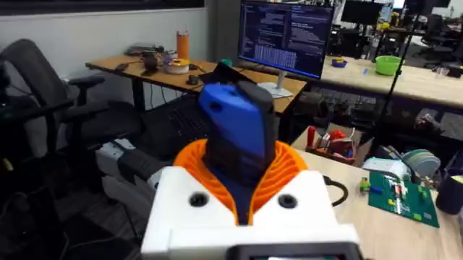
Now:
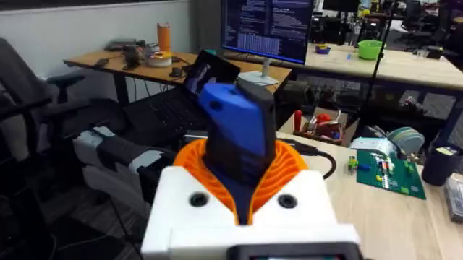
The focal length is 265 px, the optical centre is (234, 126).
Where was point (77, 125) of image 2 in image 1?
[95, 126]
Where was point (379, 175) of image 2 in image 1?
[391, 199]
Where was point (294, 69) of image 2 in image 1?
[309, 82]
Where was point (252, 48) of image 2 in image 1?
[268, 60]
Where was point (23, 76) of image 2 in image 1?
[47, 78]
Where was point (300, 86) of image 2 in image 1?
[314, 98]
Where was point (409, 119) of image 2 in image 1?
[425, 138]
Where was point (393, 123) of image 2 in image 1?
[408, 142]
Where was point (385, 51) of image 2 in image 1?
[403, 68]
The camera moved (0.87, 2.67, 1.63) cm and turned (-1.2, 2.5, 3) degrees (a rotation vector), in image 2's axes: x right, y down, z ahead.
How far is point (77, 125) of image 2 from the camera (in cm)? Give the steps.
Match in image 1: (95, 126)
Lens distortion: small
With the camera's turn undone = (95, 126) rotated by (1.2, -2.5, -3) degrees = (80, 128)
Disparity in x = 80 − 77 = 3 px, too small to triangulate
Estimated depth ≈ 170.6 cm
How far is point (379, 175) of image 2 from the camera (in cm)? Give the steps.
Match in image 1: (391, 199)
Lens distortion: small
With the camera's turn undone = (391, 199) rotated by (1.2, -2.5, -3) degrees = (378, 184)
Disparity in y = 184 − 175 = 9 px, too small to triangulate
Estimated depth ≈ 73.7 cm
